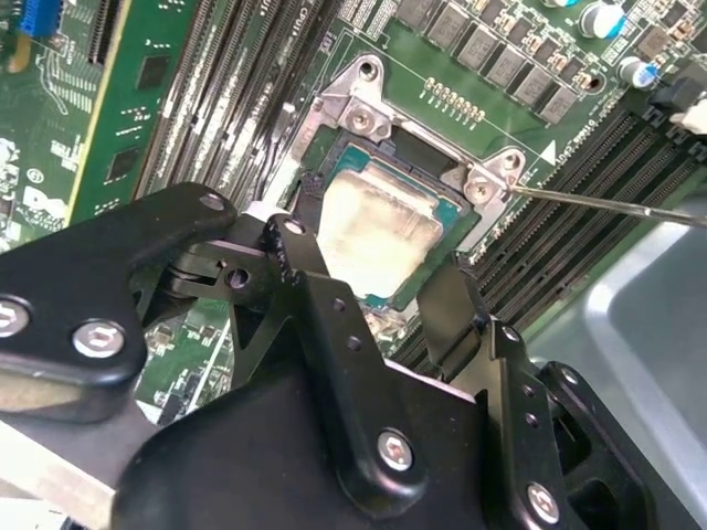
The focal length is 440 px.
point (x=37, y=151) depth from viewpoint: 14.6 centimeters
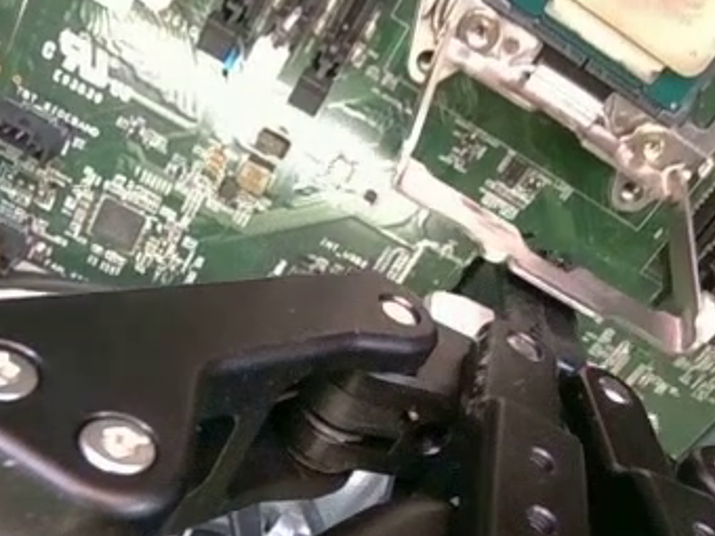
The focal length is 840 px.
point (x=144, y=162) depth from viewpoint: 20.5 centimeters
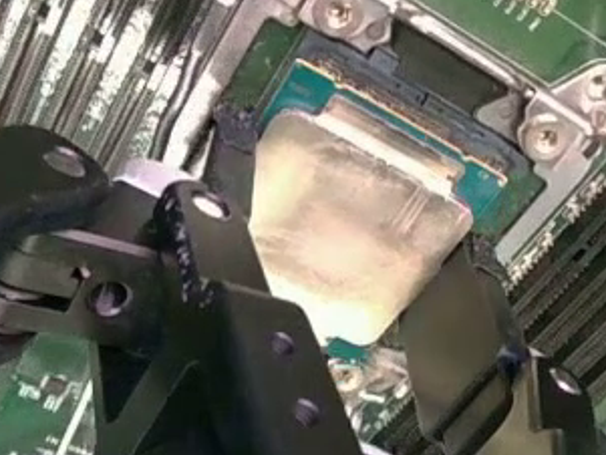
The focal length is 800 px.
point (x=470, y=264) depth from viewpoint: 14.5 centimeters
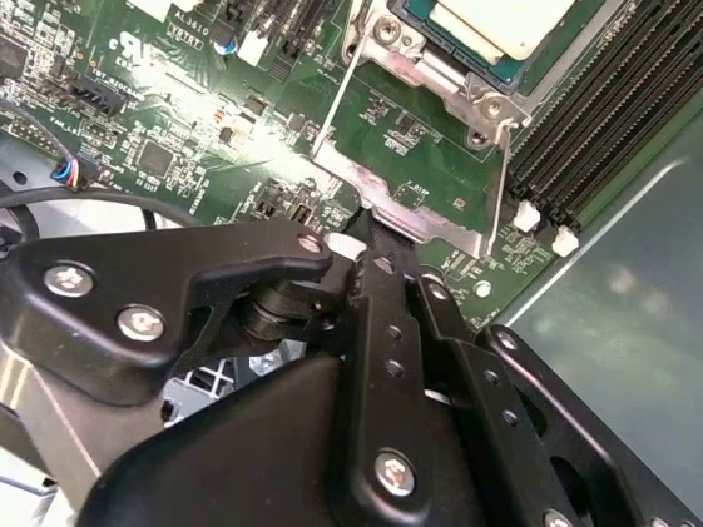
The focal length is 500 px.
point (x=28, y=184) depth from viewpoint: 21.0 centimeters
